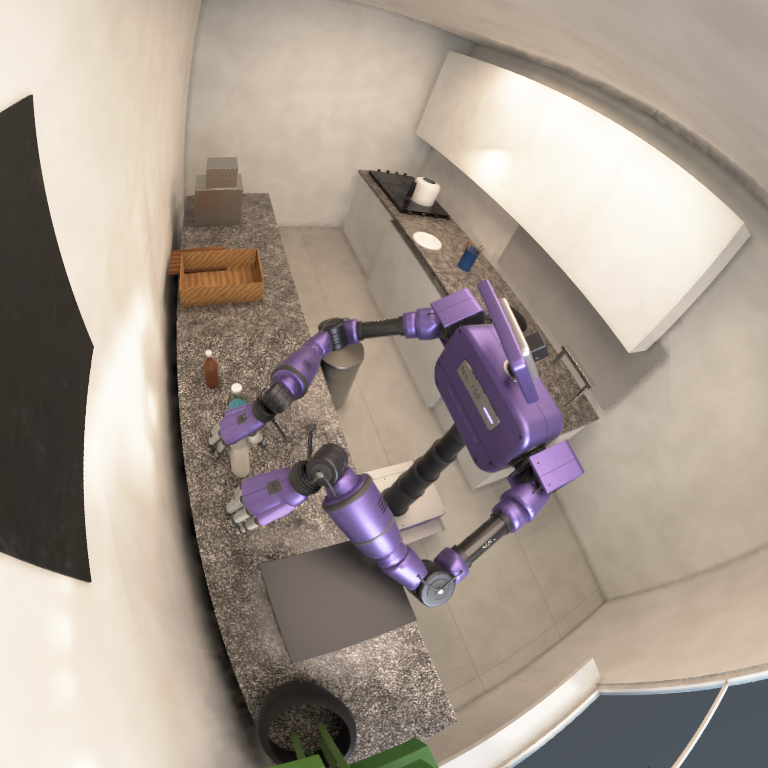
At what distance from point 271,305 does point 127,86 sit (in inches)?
59.75

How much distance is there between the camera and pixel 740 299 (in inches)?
55.56

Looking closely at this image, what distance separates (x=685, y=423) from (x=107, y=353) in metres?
2.995

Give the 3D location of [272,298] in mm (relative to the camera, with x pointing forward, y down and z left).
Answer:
(2128, -525, 685)

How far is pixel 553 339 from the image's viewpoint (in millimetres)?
2886

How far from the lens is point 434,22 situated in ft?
7.381

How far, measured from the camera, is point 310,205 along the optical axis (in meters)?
4.081

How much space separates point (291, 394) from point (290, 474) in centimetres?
38.7

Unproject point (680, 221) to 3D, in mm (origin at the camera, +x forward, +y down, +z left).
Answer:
(1445, -925, -1688)

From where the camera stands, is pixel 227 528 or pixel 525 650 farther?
pixel 525 650

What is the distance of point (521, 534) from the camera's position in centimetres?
267.1

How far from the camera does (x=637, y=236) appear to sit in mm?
1729

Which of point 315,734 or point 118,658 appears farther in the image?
point 315,734

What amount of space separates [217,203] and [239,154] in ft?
4.910

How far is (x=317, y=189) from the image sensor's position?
3.924 m

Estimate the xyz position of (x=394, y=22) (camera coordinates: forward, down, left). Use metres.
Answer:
(2.386, -3.647, -0.106)

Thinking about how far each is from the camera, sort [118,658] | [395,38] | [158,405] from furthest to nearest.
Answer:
[395,38]
[158,405]
[118,658]

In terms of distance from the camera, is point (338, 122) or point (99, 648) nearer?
point (99, 648)

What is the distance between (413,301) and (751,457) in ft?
9.507

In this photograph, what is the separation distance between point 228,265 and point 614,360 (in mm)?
2801

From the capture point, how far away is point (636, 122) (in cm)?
169.7

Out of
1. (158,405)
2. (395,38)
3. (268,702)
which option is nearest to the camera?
(268,702)

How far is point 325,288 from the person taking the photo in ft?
12.116
